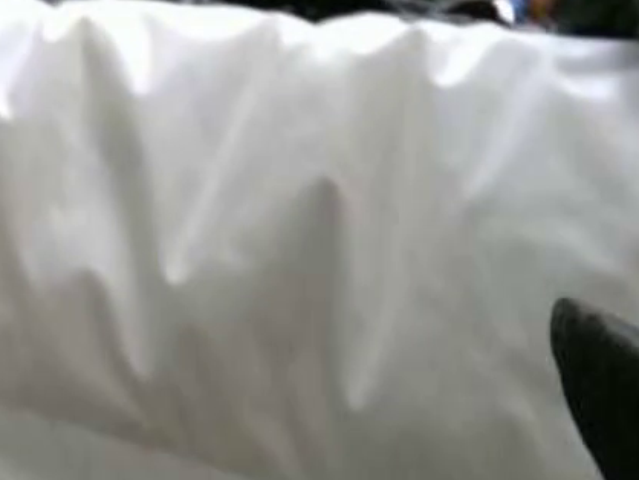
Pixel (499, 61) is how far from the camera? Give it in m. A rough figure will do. around 0.34 m
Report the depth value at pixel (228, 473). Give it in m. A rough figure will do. around 0.34 m
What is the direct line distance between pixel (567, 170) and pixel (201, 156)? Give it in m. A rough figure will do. around 0.16 m
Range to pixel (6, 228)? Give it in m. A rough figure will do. around 0.36 m
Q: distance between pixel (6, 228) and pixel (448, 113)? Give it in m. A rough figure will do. around 0.22 m
